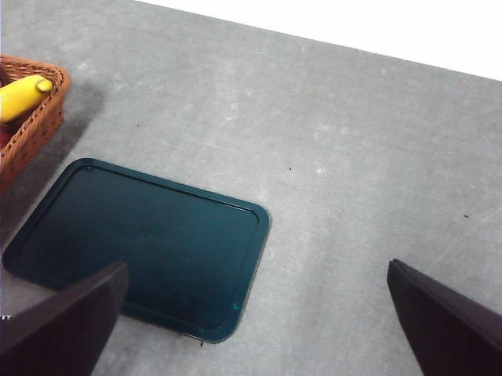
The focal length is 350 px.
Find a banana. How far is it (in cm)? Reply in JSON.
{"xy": [23, 94], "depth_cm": 43.3}
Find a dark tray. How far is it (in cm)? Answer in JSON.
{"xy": [189, 242], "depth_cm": 40.7}
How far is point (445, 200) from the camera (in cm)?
45.9
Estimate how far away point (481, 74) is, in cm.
60.2
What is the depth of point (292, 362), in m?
0.347
